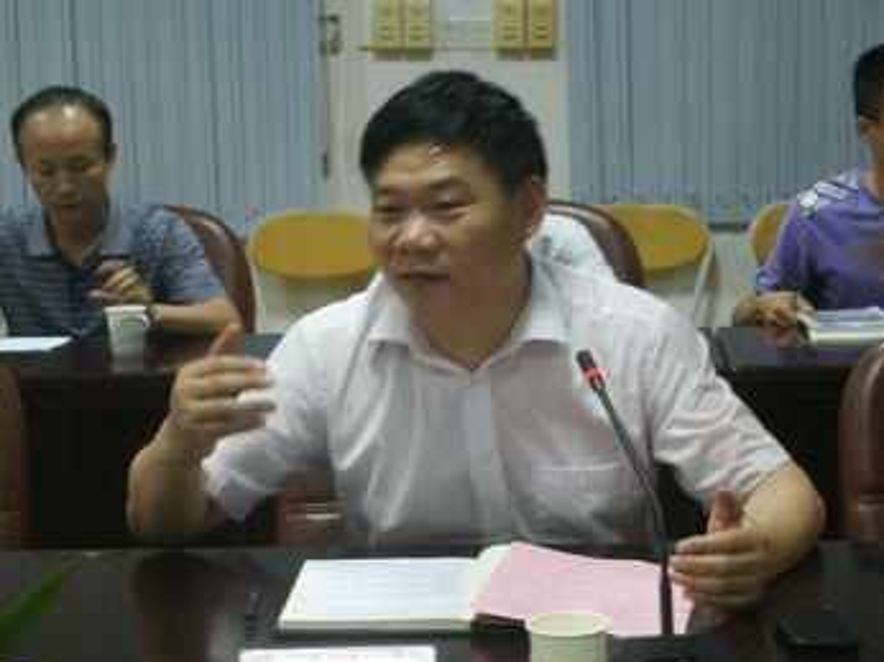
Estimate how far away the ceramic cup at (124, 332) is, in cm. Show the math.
Edges: (127, 304), (127, 360)
Actual size ≈ 10.3 cm
Apparent size = 360 - 304 = 56 px
Focal length ≈ 2130 px
Depth = focal length * actual size / apparent size = 2130 * 10.3 / 56 = 391.8 cm
